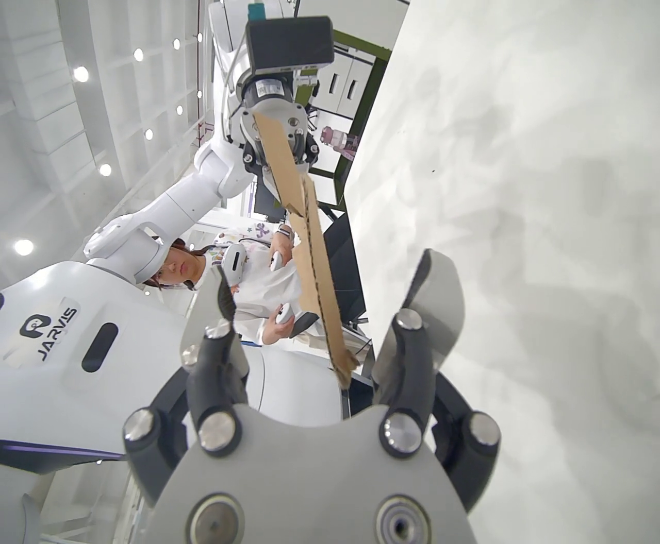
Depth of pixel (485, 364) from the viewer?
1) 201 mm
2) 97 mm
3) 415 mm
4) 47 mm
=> 1
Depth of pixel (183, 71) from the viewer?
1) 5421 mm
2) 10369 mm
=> 1
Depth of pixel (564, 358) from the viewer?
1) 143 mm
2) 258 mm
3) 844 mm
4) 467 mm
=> 1
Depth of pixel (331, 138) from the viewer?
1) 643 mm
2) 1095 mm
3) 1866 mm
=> 2
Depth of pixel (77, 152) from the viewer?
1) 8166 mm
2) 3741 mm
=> 2
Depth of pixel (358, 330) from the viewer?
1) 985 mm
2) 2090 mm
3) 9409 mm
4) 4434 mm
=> 1
